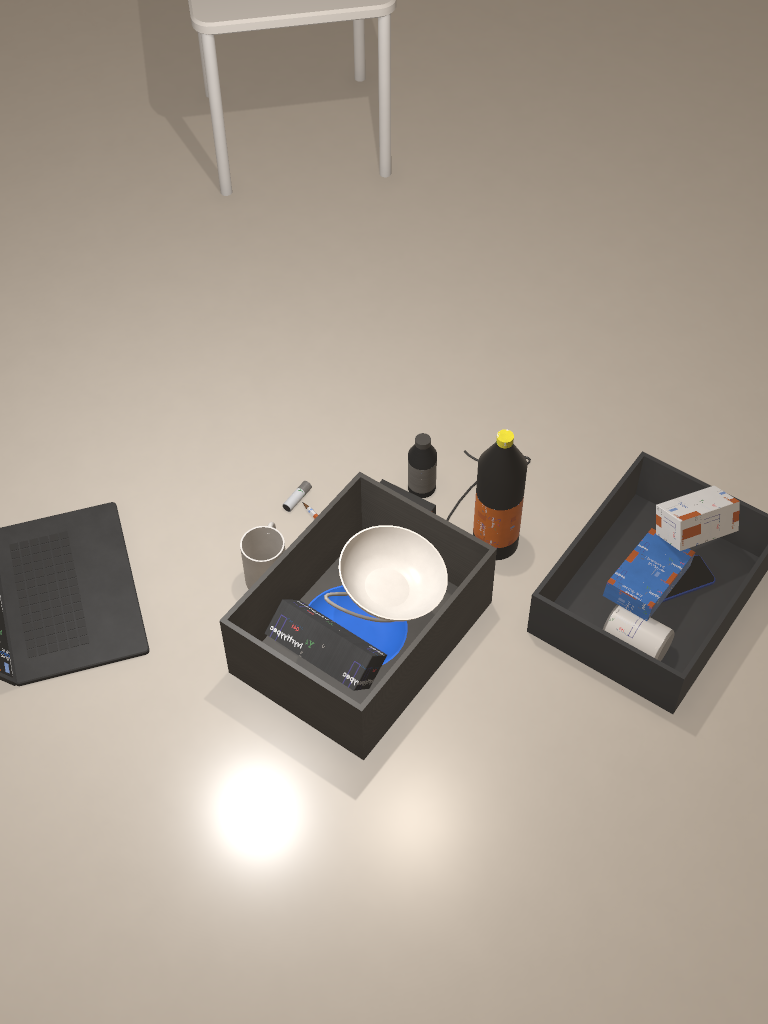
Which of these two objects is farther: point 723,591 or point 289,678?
point 723,591

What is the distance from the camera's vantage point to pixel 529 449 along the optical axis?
9.295ft

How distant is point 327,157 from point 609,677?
1547 mm

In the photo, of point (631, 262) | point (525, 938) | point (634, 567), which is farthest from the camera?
point (631, 262)

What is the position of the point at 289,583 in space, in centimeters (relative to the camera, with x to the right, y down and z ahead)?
(-17.0, 12.9, 253.5)

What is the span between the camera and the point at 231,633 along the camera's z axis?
2.392 meters

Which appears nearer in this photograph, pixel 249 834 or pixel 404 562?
pixel 249 834

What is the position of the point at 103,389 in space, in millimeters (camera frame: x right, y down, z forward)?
(-585, -256, 2940)

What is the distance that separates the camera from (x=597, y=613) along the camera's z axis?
2.590 meters

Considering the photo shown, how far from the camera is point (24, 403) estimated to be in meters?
2.917

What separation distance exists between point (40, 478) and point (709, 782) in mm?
1402

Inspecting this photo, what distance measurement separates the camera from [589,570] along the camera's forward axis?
2.648 meters

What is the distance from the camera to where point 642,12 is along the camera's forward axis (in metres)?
3.750

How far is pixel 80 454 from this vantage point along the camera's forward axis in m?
2.833

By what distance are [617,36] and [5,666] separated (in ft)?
7.600

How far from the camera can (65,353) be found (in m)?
3.003

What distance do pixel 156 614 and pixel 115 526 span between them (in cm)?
21.7
